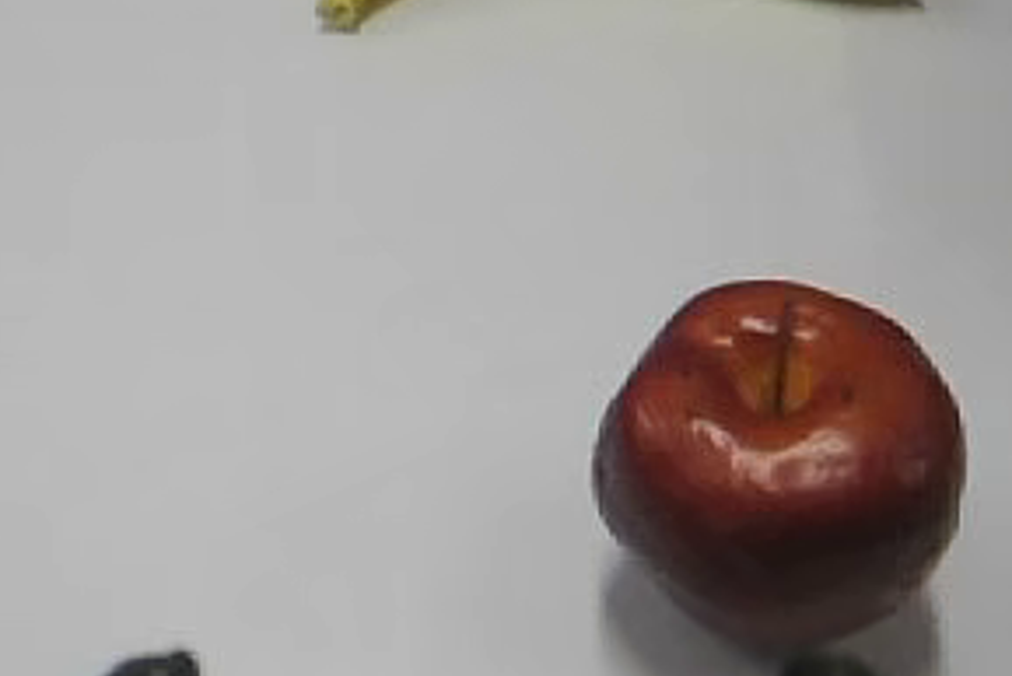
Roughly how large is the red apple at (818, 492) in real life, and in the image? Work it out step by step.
Physical size ≈ 7.2 cm
Edges: (658, 332), (915, 590)
Size in pixels = √((915 - 658)² + (590 - 332)²) = 364 px
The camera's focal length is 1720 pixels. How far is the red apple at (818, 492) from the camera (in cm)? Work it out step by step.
Distance = focal length · physical size / size in pixels = 1720 · 7.2 / 364 = 34.0 cm
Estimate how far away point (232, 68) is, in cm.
50.7
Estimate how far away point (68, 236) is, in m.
0.463
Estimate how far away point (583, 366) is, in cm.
43.1
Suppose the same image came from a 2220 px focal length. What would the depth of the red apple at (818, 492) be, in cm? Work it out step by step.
Distance = focal length · physical size / size in pixels = 2220 · 7.2 / 364 = 43.9 cm
